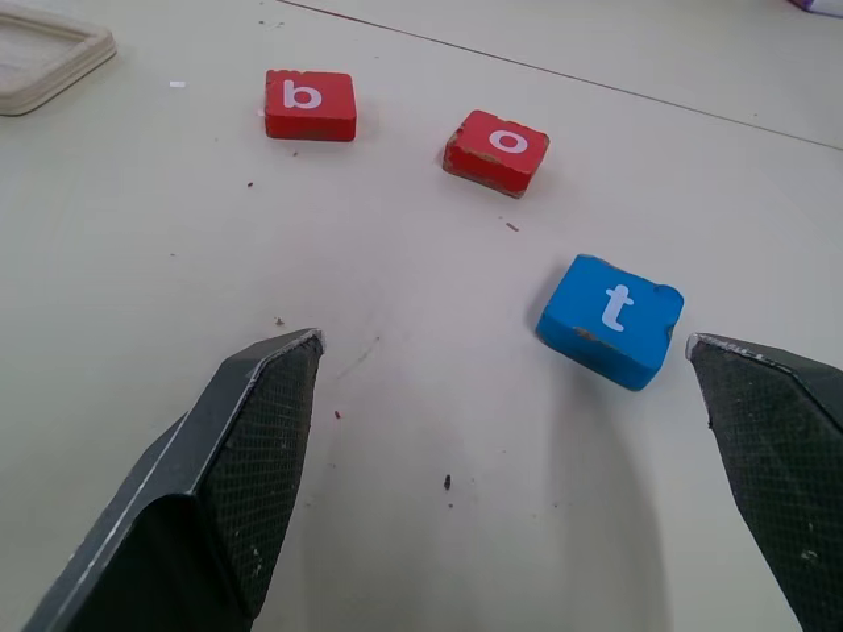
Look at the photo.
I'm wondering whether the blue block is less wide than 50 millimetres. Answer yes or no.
Yes.
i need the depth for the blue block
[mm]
130 millimetres.
